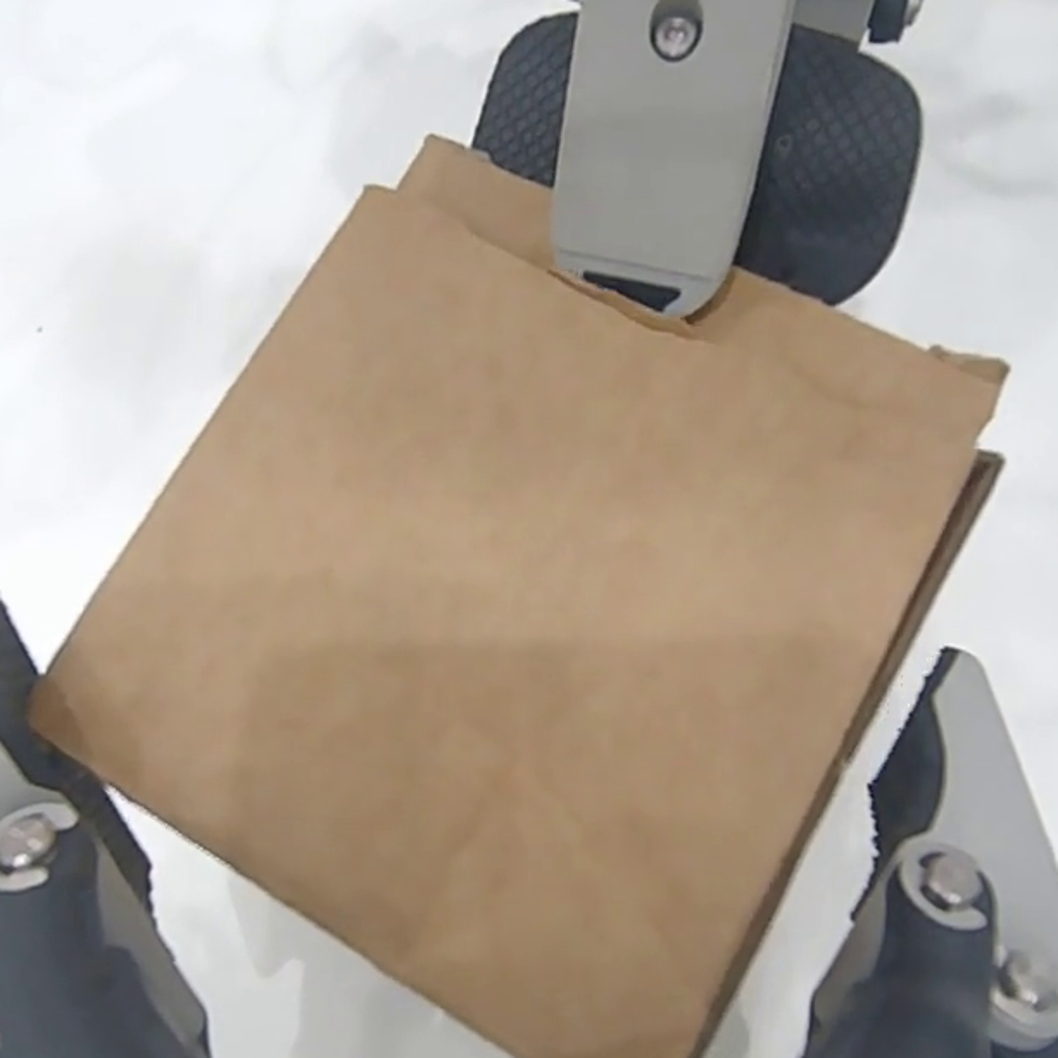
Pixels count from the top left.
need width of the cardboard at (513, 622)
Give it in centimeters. ~7.8 cm
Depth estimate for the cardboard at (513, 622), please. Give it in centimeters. ~8.5 cm
